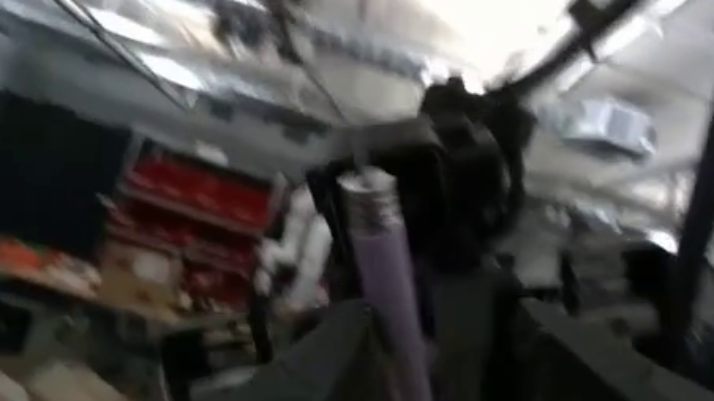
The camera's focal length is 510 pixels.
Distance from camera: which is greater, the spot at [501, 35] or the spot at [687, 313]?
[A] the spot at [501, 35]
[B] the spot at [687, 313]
[A]
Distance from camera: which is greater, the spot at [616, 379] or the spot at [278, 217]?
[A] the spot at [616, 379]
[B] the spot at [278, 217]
[B]
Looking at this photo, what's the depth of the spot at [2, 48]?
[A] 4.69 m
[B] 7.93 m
[A]
